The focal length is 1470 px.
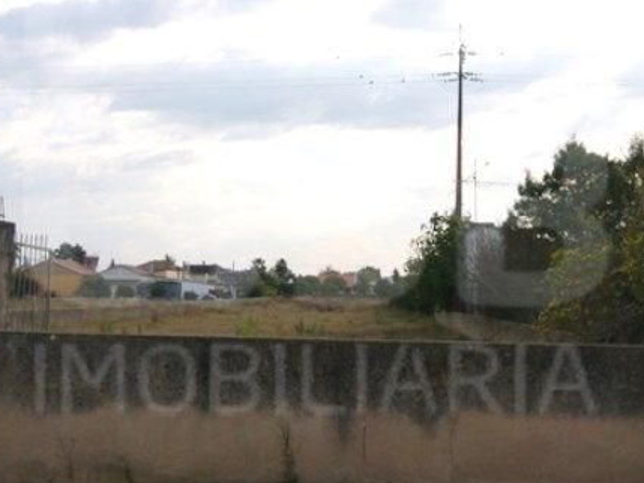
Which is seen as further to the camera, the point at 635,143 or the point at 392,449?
the point at 635,143

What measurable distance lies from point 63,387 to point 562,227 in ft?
71.2

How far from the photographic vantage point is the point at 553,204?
3884 cm

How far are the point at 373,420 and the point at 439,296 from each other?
100ft

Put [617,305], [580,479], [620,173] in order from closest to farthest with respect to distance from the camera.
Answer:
[580,479] < [617,305] < [620,173]

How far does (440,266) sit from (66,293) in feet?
75.3

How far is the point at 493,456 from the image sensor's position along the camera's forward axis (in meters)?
11.6

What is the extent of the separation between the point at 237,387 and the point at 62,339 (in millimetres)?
1688

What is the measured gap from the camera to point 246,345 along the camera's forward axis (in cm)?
1228

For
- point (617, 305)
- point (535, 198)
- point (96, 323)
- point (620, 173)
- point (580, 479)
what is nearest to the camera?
point (580, 479)

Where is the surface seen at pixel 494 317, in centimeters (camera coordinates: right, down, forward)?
(396, 173, 3381)

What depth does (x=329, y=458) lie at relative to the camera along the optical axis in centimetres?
1204

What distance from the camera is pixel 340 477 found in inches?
474

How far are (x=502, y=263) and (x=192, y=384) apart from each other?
73.7 feet

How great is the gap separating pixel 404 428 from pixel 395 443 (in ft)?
0.47

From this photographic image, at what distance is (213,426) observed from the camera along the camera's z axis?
40.5 ft

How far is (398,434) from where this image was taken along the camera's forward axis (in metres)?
11.9

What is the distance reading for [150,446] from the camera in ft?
41.2

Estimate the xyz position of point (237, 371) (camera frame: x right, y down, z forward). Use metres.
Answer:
(-0.70, 1.07, 12.29)

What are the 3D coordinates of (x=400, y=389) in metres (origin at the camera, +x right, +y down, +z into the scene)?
(0.63, 1.18, 11.87)

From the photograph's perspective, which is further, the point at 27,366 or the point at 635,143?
the point at 635,143

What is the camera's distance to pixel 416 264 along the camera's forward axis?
149 ft

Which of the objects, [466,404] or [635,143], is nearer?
[466,404]
